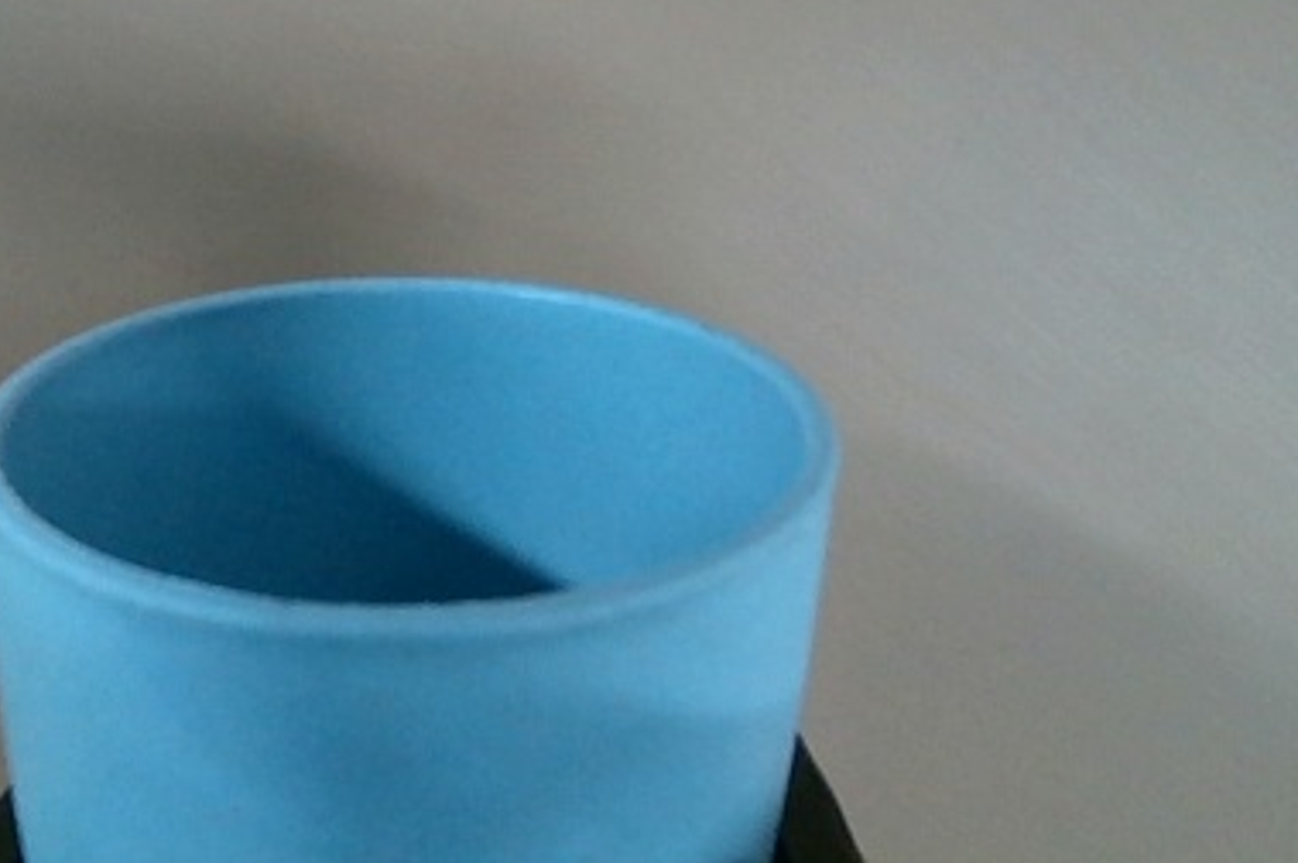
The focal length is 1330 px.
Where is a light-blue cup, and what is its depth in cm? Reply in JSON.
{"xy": [422, 820], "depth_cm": 9.9}
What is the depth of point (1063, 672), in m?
0.242
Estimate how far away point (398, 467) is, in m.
0.160
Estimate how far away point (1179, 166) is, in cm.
22.9
